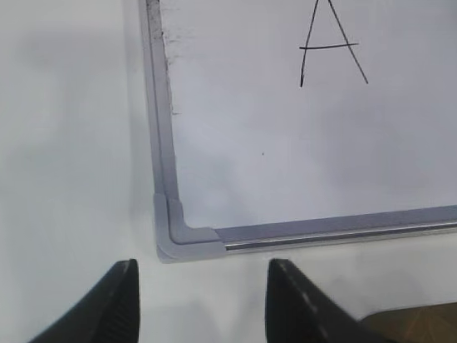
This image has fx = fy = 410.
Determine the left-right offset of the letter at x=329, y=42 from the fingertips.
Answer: 107 mm right
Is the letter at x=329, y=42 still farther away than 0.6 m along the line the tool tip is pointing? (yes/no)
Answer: no
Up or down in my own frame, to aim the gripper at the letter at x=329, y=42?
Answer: up
